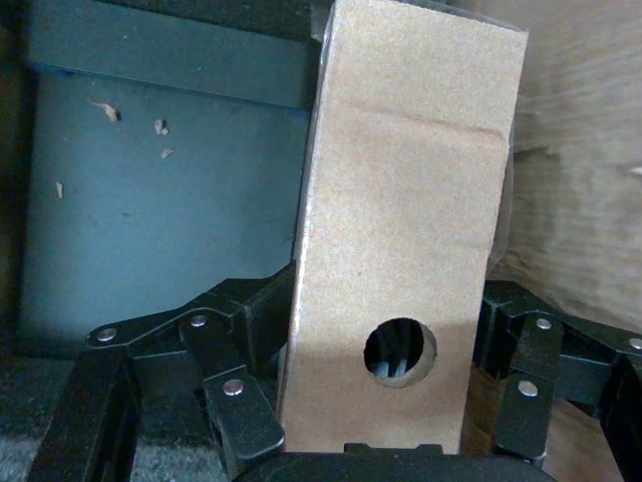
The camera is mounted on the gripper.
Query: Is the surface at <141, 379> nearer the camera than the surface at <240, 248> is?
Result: Yes.
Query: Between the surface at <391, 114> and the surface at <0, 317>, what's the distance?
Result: 28.4 centimetres.
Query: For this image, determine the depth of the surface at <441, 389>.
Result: 12.4 centimetres.
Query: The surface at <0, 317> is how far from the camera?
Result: 28.0 centimetres.
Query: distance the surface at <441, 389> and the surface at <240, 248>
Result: 18.9 centimetres.
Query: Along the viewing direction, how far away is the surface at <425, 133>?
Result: 11.7 centimetres.
